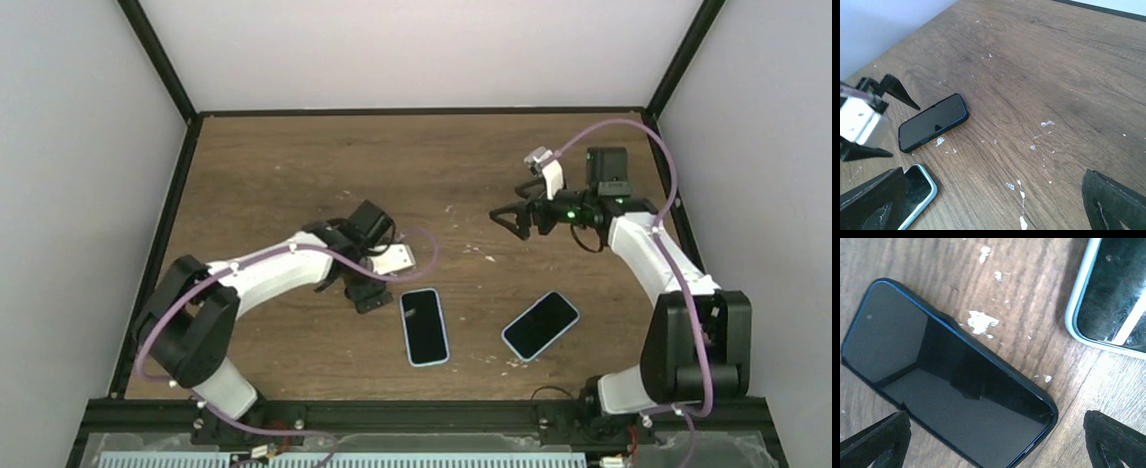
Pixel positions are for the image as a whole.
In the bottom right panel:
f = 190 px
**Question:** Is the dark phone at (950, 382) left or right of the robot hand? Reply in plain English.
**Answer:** Relative to my fingers, the dark phone at (950, 382) is on my left.

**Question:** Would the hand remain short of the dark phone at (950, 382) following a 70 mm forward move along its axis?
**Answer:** nope

